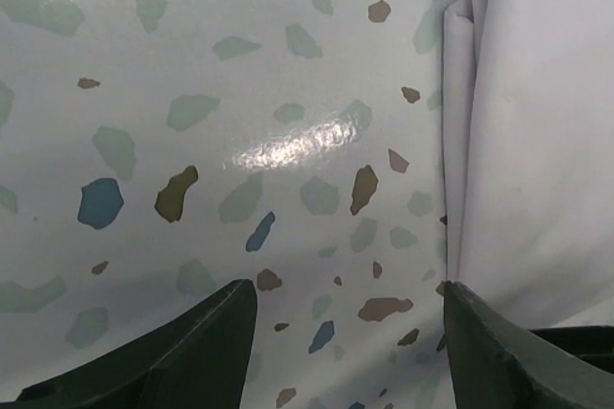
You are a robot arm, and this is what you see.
How much farther forward along the tool axis is the white cloth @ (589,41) than the fingertips? Round it.
around 13cm
